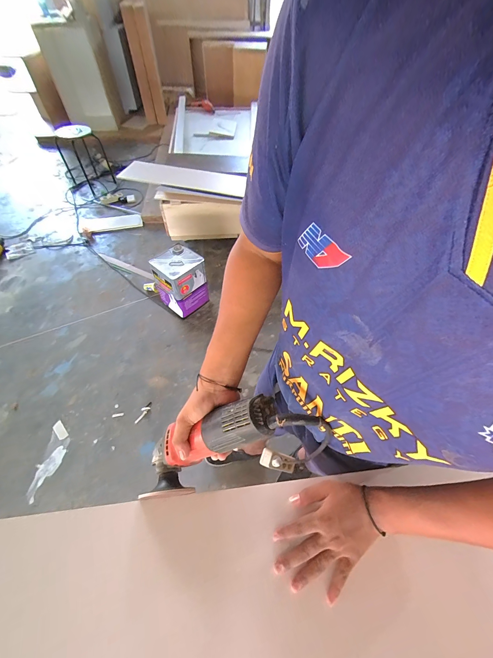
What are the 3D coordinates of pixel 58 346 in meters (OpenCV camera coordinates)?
(-1.063, 0.098, 1.467)

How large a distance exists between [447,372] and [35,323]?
2.05 m

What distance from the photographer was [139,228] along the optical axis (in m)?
2.18

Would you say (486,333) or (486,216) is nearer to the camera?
(486,216)

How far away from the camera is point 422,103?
0.13 meters

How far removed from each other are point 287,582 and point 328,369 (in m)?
0.32

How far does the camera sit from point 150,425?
1229 millimetres

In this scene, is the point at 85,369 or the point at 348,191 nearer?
the point at 348,191

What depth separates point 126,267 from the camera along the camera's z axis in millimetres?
1900

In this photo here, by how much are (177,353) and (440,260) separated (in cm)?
144.4

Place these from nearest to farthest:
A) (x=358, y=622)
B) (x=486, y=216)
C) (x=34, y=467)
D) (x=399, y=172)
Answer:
(x=486, y=216)
(x=399, y=172)
(x=358, y=622)
(x=34, y=467)

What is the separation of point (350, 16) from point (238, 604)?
57.7 centimetres

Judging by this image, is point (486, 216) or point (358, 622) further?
point (358, 622)

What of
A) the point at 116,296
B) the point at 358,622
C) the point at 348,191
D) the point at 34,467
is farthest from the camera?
the point at 116,296

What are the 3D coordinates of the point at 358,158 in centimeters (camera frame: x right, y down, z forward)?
(7.1, -10.8, 16.6)

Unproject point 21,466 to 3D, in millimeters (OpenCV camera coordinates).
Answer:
(-978, 597, 1127)

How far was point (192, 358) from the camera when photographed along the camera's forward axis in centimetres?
145.1

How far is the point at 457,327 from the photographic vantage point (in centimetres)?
16.4

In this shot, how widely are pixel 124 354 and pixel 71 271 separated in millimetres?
855

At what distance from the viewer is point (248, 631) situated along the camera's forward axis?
33.4 centimetres

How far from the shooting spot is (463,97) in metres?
0.12

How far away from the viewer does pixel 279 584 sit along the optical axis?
364 mm

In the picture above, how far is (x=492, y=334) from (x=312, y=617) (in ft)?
1.39
